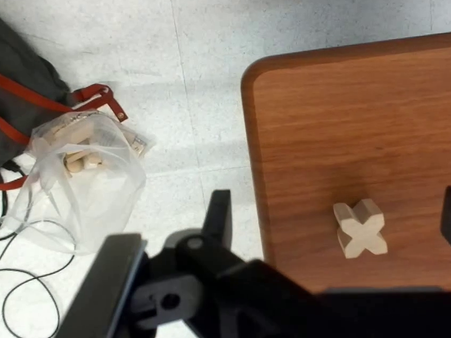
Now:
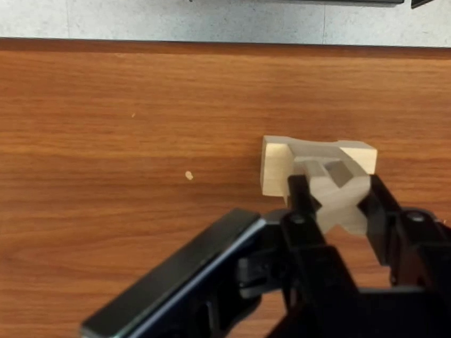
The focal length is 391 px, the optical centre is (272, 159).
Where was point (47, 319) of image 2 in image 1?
hidden
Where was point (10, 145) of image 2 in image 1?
[402, 146]
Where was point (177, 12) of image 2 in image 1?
[280, 5]
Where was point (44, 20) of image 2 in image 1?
[154, 34]
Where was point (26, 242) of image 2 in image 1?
[408, 239]
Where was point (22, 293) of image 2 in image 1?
hidden
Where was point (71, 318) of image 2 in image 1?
hidden
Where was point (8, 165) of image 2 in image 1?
[398, 166]
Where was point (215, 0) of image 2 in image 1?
out of view
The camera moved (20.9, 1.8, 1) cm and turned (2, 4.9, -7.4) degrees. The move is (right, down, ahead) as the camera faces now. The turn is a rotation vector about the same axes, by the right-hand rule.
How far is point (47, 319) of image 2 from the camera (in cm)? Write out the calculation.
Same point in image 1: hidden, so can't triangulate
Estimated depth ≈ 25.5 cm
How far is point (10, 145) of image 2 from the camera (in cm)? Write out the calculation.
Same point in image 1: (402, 146)
Lens distortion: small
Without the rotation = (402, 146) rotated by (-2, -4.9, 7.4) degrees = (366, 174)
Shift in x = 366 - 10 = 356 px
Pixels from centre = 366 - 272 = 94 px
Depth = (focal length · move right - pixels from centre · move ahead) / shift = (391 · 20.9 - 94 · 1) / 356 = (8171.9 - 94) / 356 = 8077.9 / 356 = 22.7 cm
